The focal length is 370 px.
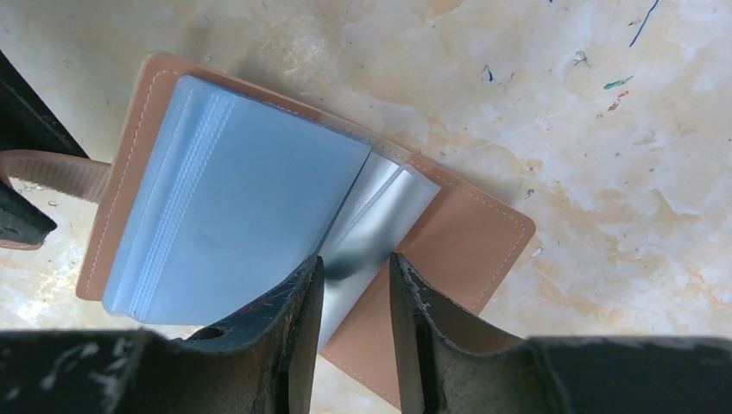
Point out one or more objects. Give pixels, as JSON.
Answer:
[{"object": "clear sleeve", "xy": [380, 216]}]

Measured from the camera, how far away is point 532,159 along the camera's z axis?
0.16 meters

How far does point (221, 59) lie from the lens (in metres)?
0.14

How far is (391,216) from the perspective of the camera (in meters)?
0.14

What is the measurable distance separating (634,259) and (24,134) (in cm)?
23.8

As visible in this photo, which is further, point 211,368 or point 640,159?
point 640,159

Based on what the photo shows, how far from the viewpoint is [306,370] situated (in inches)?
4.00

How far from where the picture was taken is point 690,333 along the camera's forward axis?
19.0 centimetres

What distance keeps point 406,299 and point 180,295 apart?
0.294ft

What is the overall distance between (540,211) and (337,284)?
0.10 metres

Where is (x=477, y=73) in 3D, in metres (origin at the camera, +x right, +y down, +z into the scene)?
(0.044, -0.053, 0.146)

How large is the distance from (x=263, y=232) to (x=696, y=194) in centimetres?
18.7

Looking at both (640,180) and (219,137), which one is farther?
(640,180)

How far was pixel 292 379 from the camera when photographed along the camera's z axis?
0.08 m

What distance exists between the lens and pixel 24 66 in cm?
14.4

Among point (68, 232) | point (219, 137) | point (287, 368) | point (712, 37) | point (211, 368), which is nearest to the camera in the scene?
point (211, 368)

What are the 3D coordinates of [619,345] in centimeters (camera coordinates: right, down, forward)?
(2.3, 1.2, 3.3)

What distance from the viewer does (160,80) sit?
10.5 centimetres
